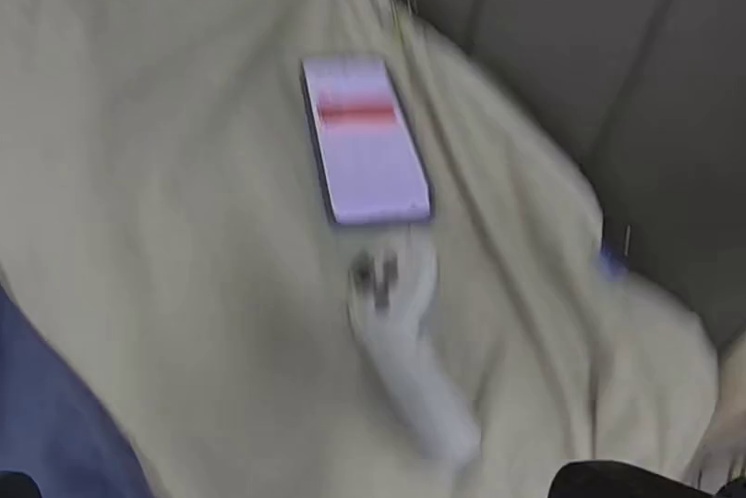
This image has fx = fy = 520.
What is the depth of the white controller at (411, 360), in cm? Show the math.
Actual size ≈ 13.3 cm
Edges: (382, 245), (438, 466)
Size in pixels = √((438 − 382)² + (466 − 245)²) = 228 px
Distance = focal length × actual size / size in pixels = 520 × 13.3 / 228 = 30.3 cm
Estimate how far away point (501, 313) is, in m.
0.32
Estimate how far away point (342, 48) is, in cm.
48.1
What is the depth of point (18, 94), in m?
0.43
